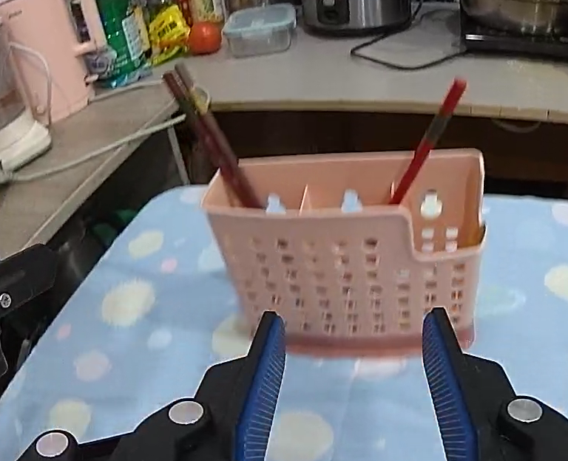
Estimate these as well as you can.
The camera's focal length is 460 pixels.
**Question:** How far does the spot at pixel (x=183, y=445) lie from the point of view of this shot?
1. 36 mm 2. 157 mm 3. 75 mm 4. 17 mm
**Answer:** 3

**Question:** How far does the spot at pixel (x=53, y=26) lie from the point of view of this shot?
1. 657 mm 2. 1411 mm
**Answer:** 1

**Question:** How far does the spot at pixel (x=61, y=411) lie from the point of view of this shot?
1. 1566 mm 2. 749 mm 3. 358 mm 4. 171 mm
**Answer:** 3

